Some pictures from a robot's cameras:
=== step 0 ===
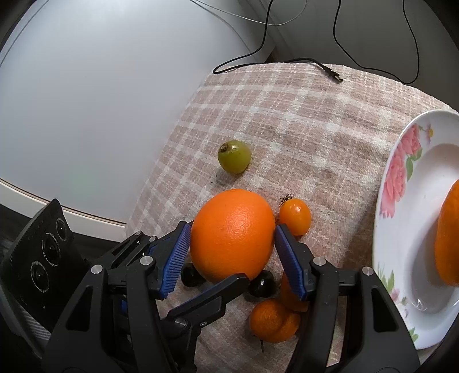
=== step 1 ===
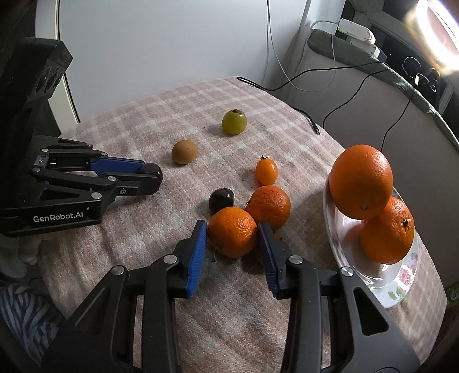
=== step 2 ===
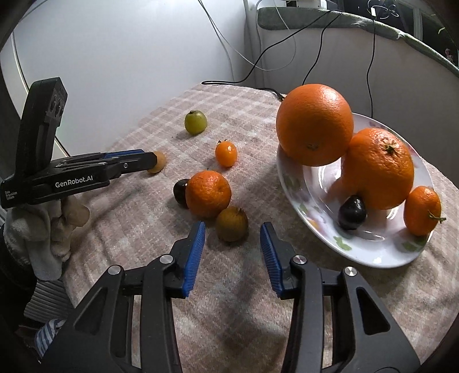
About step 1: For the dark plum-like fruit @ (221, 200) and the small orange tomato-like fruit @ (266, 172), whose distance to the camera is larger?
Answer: The small orange tomato-like fruit.
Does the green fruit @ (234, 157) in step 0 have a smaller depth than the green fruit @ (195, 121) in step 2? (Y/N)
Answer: Y.
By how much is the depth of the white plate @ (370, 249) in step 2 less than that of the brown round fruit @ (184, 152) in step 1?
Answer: 3.6 inches.
